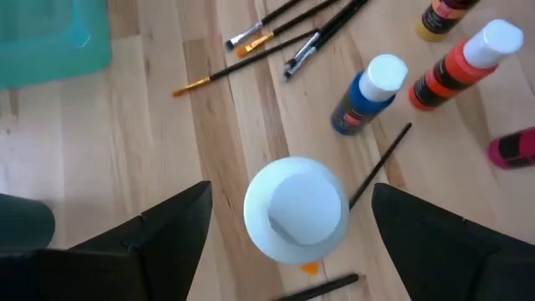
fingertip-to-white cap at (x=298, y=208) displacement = 0.1 centimeters to the right, 0.2 centimeters down, 0.3 centimeters back
